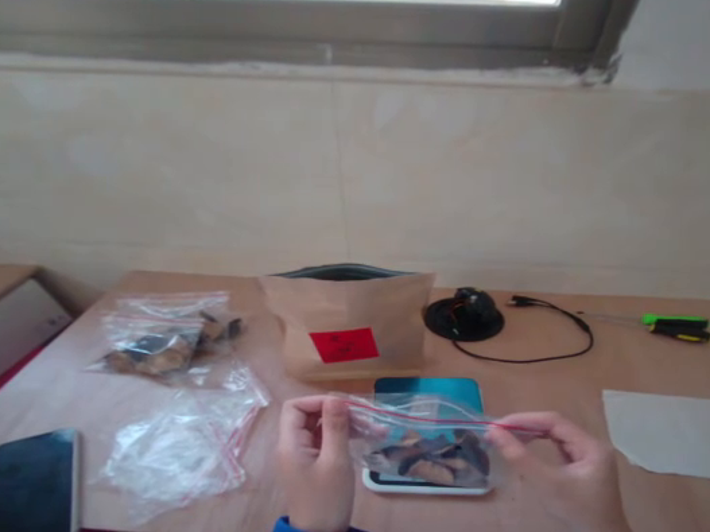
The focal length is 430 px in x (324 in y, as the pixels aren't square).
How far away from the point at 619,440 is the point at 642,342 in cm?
22.3

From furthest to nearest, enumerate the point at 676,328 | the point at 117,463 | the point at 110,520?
the point at 676,328, the point at 117,463, the point at 110,520

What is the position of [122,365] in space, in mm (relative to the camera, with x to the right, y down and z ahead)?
(-302, 177, 577)

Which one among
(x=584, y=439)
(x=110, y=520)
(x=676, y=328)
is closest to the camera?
(x=584, y=439)

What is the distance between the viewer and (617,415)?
453 mm

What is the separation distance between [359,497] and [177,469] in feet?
0.655

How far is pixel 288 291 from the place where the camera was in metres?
0.431

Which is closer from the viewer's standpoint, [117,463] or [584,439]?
[584,439]

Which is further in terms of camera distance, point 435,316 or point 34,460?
point 435,316

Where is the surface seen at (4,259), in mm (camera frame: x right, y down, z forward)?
(-615, -3, 864)

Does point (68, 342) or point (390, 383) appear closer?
point (390, 383)

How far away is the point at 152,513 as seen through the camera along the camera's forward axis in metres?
0.374

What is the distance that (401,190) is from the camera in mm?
632

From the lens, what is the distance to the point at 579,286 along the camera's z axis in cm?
66.9

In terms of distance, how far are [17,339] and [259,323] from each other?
18.08 inches

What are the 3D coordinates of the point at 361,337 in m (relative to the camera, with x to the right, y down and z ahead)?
(0.009, 0.104, 0.460)

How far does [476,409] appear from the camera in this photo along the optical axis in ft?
1.449

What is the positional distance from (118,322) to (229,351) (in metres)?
0.167

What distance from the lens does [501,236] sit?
64.3 cm

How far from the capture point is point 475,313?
2.051ft

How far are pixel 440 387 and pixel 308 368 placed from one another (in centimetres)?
16.4

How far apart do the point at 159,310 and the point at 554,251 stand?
0.582 meters

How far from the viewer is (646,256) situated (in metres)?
0.607
